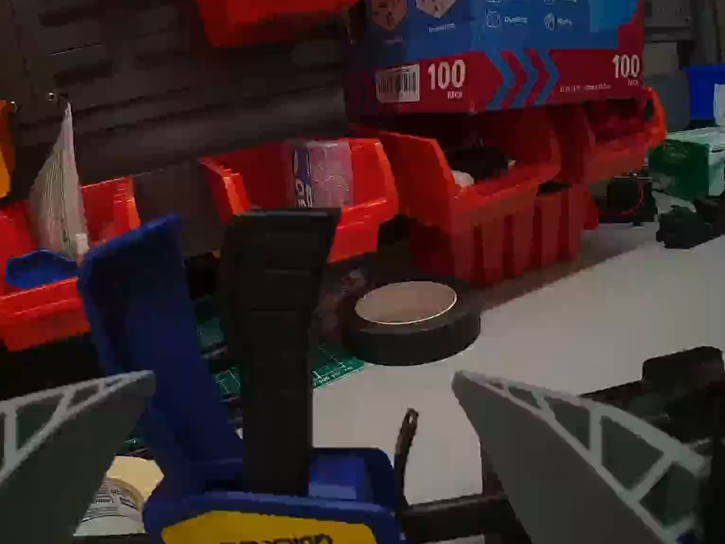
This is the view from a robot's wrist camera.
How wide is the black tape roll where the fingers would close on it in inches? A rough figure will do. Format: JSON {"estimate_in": 4}
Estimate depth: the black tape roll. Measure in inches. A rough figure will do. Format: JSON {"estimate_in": 13}
